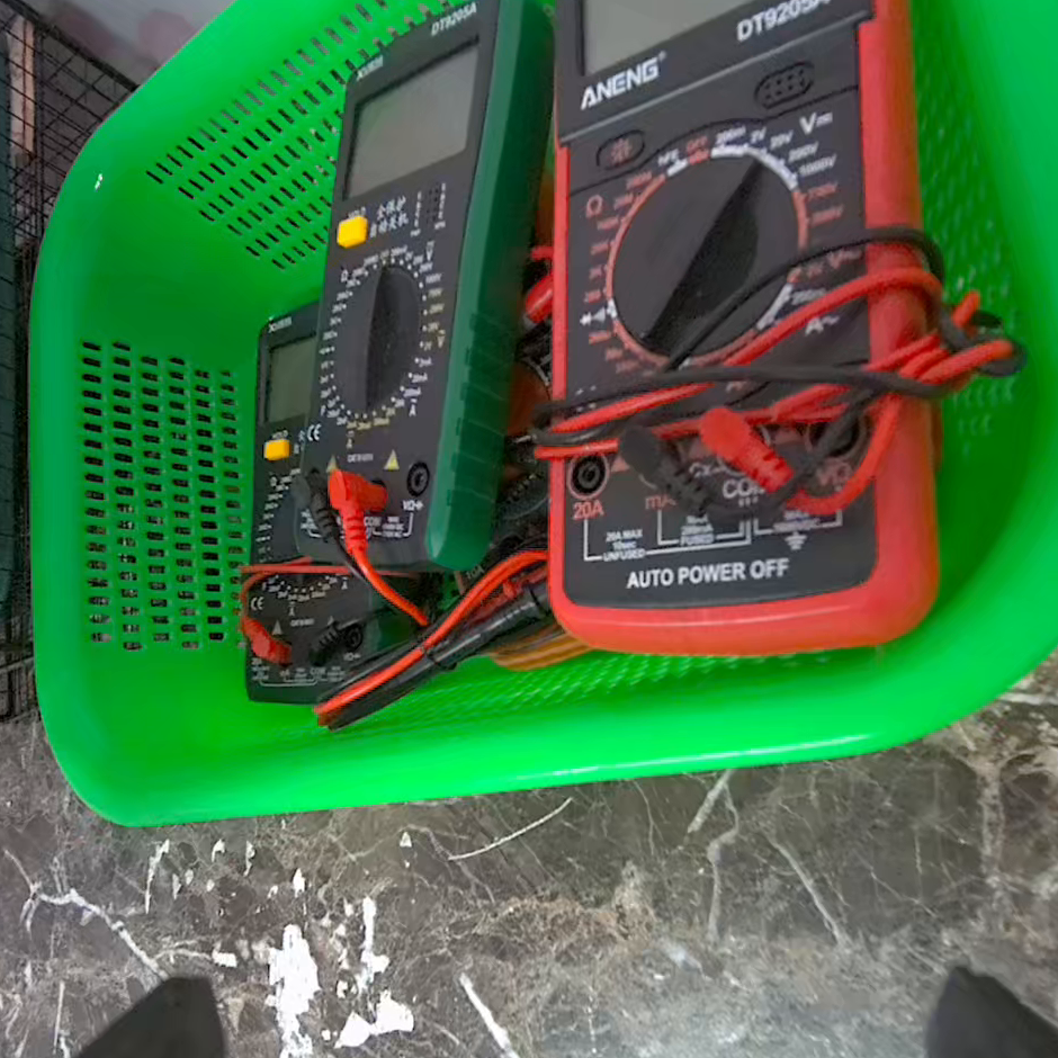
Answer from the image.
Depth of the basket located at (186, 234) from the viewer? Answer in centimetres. The camera is 34.5 centimetres from the basket located at (186, 234).
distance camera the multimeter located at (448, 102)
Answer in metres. 0.238 metres from the camera.
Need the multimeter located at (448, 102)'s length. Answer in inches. About 6.5 inches.
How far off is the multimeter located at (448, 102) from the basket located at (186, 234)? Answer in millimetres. I'd say 175 millimetres.
